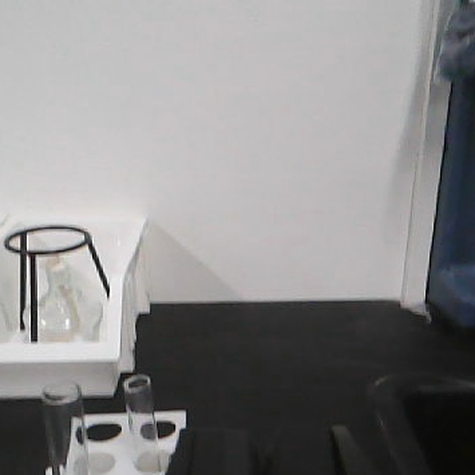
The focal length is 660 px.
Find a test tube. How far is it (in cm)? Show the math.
Position in the image: (62, 398)
Opposite edges: (51, 470), (87, 465)
Size in pixels = √((87 − 51)² + (470 − 465)²) = 36 px
True size ≈ 1.7 cm
Distance from the camera = focal length × true size ÷ size in pixels = 660 × 1.7 ÷ 36 = 31.2 cm
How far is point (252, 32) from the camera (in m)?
0.699
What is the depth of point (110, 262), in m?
0.770
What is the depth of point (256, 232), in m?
0.791
